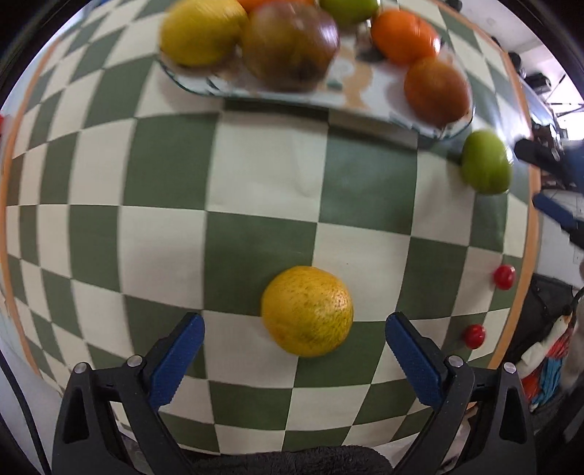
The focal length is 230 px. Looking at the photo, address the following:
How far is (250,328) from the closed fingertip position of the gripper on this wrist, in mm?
53

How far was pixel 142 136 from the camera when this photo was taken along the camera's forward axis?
13.0 centimetres

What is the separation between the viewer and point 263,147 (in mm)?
143

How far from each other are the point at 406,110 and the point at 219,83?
14.1 cm

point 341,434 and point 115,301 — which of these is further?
point 341,434

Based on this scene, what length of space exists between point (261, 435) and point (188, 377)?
0.111m

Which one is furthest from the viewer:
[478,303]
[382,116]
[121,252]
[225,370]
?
[478,303]

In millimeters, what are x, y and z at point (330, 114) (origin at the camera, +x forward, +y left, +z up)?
(143, -27, 99)

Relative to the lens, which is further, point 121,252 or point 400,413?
point 400,413

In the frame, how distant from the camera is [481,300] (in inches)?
7.34

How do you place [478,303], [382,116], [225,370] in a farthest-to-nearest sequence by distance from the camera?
[478,303], [225,370], [382,116]

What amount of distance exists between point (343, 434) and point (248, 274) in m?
0.232

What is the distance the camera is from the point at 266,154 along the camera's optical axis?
0.144 metres

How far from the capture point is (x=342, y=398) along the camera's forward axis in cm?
18.4

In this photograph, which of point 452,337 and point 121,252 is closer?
point 121,252

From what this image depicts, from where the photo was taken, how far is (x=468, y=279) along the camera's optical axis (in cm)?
17.9

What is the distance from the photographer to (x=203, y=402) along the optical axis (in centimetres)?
17.0

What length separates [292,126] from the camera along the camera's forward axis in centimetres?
14.2

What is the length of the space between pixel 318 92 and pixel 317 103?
0.063ft

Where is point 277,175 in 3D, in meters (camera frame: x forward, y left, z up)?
(0.147, 0.011, 0.049)

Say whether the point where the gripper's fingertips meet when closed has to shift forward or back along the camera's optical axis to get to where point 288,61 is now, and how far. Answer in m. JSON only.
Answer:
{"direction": "back", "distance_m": 0.043}

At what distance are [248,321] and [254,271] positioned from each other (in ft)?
0.131

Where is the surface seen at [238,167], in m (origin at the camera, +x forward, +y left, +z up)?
(0.143, 0.038, 0.055)

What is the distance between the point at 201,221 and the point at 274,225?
52mm

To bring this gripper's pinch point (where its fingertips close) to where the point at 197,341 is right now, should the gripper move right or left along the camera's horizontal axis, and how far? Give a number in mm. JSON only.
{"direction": "left", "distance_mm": 46}

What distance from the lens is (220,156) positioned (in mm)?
140

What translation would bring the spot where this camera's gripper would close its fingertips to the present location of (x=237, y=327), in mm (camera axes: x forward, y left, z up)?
(30, 42, -26)
